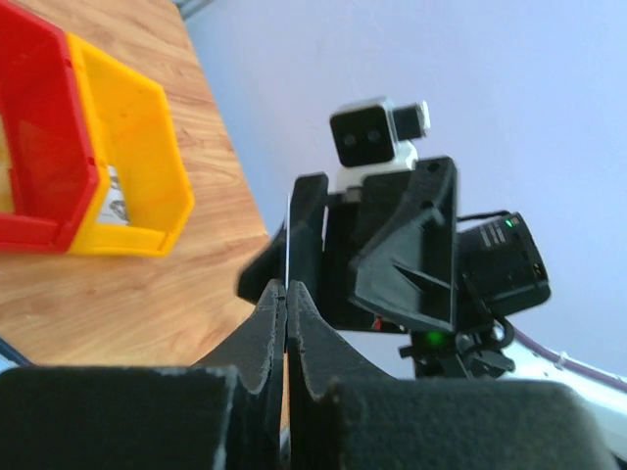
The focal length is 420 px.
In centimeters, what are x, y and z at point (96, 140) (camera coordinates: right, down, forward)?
(-17.1, -7.5, 32.3)

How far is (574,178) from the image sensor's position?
65.3cm

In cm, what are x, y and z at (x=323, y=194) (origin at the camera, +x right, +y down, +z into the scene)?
(0.6, -2.6, 27.7)

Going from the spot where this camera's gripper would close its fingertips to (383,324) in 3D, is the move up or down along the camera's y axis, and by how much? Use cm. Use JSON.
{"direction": "down", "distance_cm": 3.3}

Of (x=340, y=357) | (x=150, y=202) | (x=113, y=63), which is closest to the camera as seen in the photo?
(x=340, y=357)

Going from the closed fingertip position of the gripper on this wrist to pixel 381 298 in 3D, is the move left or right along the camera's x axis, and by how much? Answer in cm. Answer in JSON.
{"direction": "right", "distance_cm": 3.9}

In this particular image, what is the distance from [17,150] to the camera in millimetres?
334

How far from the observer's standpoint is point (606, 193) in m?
0.64

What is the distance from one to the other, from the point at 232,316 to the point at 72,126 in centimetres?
32.0

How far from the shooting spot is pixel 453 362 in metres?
0.32

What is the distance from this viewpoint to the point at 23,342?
0.964ft

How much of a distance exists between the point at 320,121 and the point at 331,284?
1.792 feet

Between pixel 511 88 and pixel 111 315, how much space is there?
2.104 feet

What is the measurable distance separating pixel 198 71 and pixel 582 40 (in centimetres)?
59.8

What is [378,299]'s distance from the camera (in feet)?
0.59

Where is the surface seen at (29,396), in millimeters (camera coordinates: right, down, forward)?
(-21, 12, 30)

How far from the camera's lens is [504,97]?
66.9 centimetres

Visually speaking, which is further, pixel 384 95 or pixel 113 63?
pixel 384 95

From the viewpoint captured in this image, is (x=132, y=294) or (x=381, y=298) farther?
(x=132, y=294)

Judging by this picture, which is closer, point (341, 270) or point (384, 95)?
point (341, 270)

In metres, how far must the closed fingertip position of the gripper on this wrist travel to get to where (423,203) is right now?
0.11

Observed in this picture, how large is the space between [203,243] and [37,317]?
261mm

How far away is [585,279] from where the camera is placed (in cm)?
66.6

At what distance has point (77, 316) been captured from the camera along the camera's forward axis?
34.3 centimetres

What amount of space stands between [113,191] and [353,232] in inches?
11.16

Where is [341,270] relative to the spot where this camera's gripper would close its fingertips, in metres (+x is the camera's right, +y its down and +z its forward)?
(0.027, 0.003, 0.115)

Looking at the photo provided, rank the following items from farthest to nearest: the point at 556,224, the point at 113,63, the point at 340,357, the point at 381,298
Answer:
1. the point at 556,224
2. the point at 113,63
3. the point at 381,298
4. the point at 340,357
